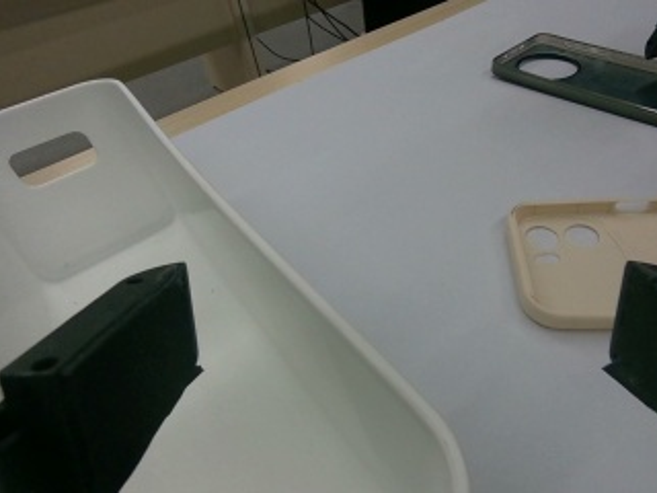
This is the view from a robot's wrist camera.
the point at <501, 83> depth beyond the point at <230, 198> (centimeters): 5.9
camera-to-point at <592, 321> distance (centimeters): 19.1
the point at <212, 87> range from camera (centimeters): 223.2
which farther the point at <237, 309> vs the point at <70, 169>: point at <70, 169>
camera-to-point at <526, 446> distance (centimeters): 16.3
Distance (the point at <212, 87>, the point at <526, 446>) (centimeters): 232.7
